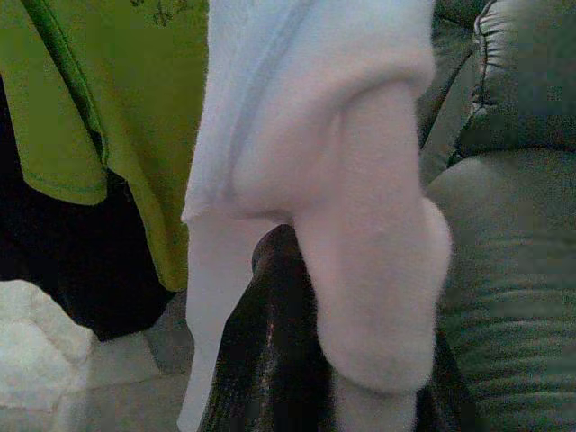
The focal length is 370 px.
Order the point at (x=243, y=149) and the point at (x=566, y=227) by distance to the camera: which is closest? -> point at (x=243, y=149)
Which has more distance from the camera: the point at (x=239, y=139) or the point at (x=86, y=55)? -> point at (x=86, y=55)
Please report the distance between the lens and the point at (x=86, y=105). Answer in inches. Leave out the unit. -> 12.9
How far off is the point at (x=274, y=186) from whoever took this picture, in inches? Leave out the unit. -> 2.4
Find the distance between the point at (x=523, y=110) and the camera. Answer in inches. Leave out the unit. -> 19.0
